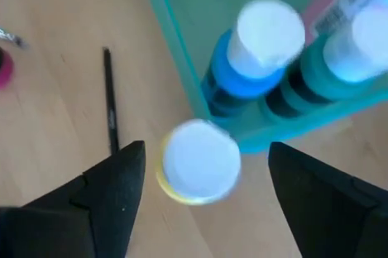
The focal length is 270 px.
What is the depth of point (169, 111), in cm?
19.4
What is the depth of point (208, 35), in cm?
21.3
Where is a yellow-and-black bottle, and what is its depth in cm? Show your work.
Pixel: (198, 163)
Endpoints: (186, 204), (212, 124)
Size in the image = sqrt((212 - 186)^2 + (204 - 124)^2) = 84 px
Real size: about 2.9 cm
Distance from the camera = focal length * real size / size in the image = 270 * 2.9 / 84 = 9.3 cm
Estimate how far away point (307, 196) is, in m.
0.079
